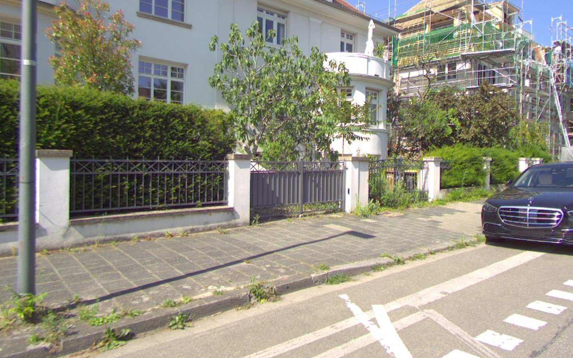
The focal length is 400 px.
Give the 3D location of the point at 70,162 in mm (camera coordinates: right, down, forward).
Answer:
(-3306, -241, 6206)

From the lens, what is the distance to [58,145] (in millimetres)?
6039

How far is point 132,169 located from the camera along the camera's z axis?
6844mm

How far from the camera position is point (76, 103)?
20.5ft

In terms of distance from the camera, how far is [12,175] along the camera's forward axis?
578 cm

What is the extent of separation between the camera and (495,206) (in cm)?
749

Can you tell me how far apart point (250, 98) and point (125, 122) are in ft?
26.4

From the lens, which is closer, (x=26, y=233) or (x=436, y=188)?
(x=26, y=233)

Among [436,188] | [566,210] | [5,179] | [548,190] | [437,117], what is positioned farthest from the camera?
[437,117]

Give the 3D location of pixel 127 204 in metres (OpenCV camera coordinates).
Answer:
(-2.65, 0.40, 6.80)

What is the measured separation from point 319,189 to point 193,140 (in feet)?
10.9

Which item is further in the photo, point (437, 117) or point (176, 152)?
point (437, 117)

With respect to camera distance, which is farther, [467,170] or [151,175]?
[467,170]

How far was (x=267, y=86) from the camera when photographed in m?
12.0

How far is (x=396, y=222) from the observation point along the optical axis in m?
8.95

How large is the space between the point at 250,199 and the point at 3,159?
419 centimetres

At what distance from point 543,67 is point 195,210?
29890mm

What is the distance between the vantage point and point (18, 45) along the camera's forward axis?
10090mm

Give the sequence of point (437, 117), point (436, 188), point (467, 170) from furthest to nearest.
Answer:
point (437, 117), point (467, 170), point (436, 188)

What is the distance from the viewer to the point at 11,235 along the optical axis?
5.61 m

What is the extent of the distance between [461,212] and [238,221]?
633cm

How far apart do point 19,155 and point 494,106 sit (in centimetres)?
1984

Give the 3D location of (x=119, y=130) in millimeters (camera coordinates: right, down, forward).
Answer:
(-2769, -777, 6696)
